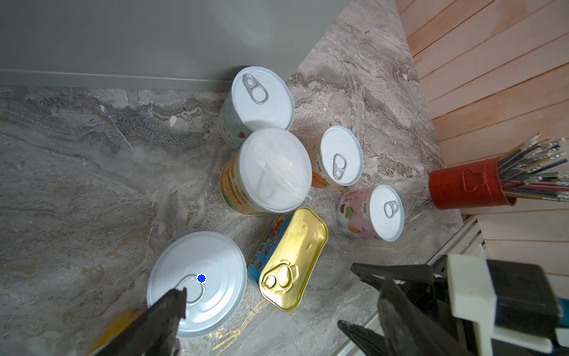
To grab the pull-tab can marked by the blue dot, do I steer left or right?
left
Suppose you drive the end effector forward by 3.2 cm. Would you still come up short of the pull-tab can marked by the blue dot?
yes
